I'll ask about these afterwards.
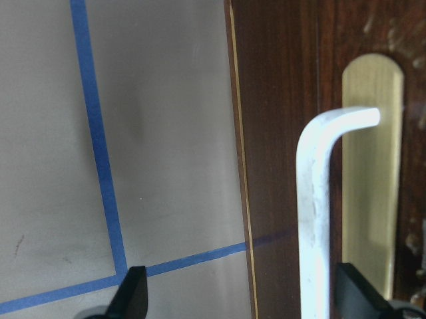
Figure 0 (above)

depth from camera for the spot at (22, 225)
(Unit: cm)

roughly 23 cm

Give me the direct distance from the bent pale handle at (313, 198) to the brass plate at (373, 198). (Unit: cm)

roughly 3 cm

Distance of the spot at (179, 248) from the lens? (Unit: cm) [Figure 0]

roughly 28 cm

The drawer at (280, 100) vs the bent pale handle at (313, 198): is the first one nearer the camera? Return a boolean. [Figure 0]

false

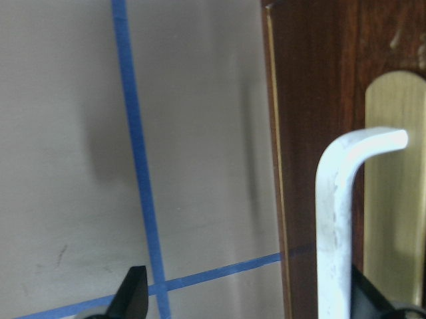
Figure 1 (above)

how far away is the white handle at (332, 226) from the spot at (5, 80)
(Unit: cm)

roughly 22 cm

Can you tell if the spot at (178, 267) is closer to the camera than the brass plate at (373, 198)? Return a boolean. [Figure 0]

false

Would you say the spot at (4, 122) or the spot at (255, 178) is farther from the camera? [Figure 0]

the spot at (255, 178)

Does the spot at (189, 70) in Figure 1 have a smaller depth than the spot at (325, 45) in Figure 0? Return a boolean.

false

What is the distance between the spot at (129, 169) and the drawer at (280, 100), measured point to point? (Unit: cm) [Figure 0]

roughly 13 cm

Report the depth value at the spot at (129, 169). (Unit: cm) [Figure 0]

roughly 25 cm

